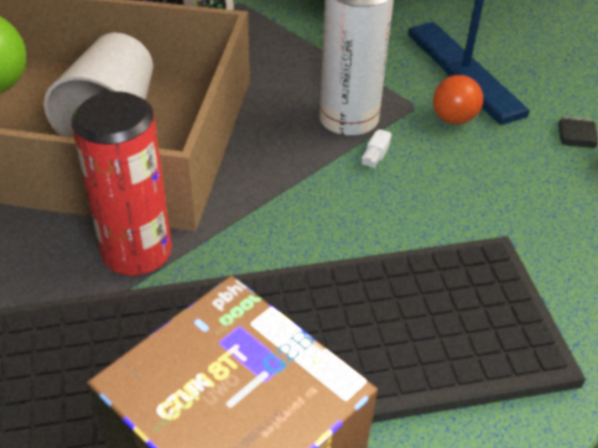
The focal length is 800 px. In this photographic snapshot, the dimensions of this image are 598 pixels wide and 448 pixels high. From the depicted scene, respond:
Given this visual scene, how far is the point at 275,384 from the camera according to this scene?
27.6 cm

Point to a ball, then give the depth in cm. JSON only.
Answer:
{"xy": [457, 99], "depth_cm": 69.3}

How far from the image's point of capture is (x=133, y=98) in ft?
1.703

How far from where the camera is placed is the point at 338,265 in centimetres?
58.4

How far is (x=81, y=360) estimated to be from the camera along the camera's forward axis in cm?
51.6

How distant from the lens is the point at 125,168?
1.674ft

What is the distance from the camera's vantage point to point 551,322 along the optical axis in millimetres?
553

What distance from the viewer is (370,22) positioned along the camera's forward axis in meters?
0.623
